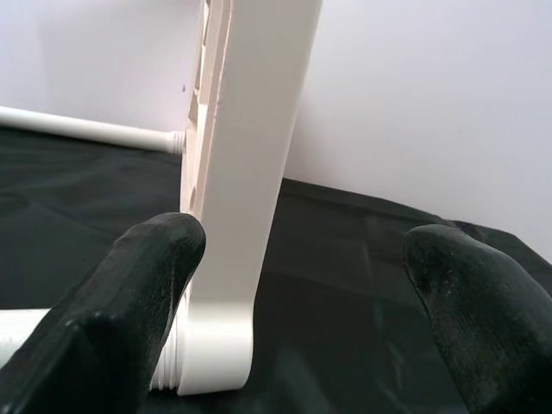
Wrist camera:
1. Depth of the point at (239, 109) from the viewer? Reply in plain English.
The depth of the point at (239, 109) is 173 millimetres.
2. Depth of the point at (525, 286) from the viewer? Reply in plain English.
The depth of the point at (525, 286) is 65 millimetres.
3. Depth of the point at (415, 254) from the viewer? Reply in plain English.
The depth of the point at (415, 254) is 94 millimetres.
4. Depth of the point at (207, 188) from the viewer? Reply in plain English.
The depth of the point at (207, 188) is 186 millimetres.
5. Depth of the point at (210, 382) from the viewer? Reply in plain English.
The depth of the point at (210, 382) is 201 millimetres.
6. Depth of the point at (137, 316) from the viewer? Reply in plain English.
The depth of the point at (137, 316) is 60 millimetres.
